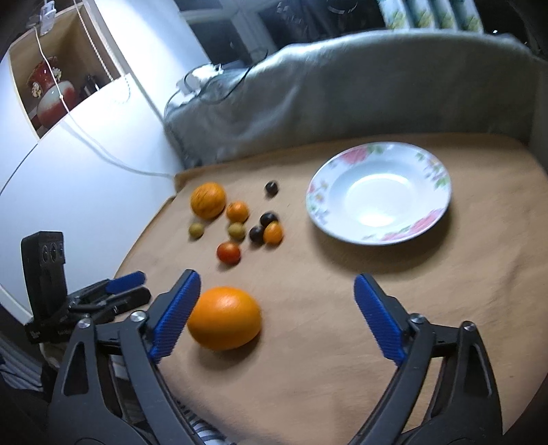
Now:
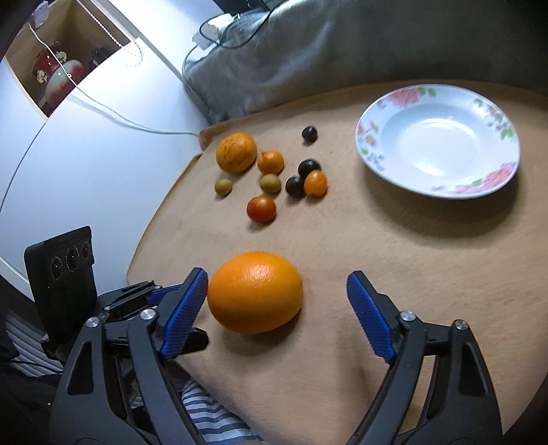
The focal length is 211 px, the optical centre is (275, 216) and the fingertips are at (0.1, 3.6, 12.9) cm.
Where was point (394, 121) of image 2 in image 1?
[343, 178]
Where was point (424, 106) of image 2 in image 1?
[370, 163]
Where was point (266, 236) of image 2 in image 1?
[232, 275]
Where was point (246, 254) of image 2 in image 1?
[217, 288]
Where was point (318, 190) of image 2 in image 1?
[275, 239]
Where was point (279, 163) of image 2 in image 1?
[244, 214]
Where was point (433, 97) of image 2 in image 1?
[379, 154]
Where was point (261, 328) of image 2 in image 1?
[230, 345]
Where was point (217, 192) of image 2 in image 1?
[191, 235]
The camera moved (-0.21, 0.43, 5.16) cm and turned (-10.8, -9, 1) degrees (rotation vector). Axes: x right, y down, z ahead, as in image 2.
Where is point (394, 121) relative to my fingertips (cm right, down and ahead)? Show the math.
In image 1: (343, 178)
Lens distortion: too large to triangulate
Depth by eye ≈ 19.8 cm
Right of the camera ≈ 13.8 cm
Down from the camera ≈ -11.0 cm
From the fingertips = (right, down, depth) - fingertips = (13.8, -11.0, 19.8) - (0.1, 3.6, 12.9) = (13.7, -14.6, 6.9) cm
Would the fingertips close on that exact spot? no
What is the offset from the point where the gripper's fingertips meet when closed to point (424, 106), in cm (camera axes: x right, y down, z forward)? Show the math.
In image 1: (370, 163)
Lens distortion: too large to triangulate
Depth by eye ≈ 18.0 cm
Right of the camera ≈ 17.8 cm
Down from the camera ≈ -13.1 cm
From the fingertips = (right, down, depth) - fingertips = (17.8, -13.1, 18.0) - (0.1, 3.6, 12.9) = (17.7, -16.7, 5.1) cm
Would the fingertips close on that exact spot? no
